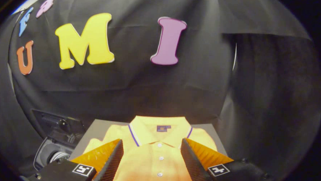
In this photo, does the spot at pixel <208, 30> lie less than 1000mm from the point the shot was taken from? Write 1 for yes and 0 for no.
1
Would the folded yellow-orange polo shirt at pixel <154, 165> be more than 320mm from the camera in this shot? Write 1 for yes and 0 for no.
0
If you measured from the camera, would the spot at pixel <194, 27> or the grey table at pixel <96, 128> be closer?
The grey table at pixel <96, 128>
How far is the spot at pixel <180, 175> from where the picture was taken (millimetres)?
134mm
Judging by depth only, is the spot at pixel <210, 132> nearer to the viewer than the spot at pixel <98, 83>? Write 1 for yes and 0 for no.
1
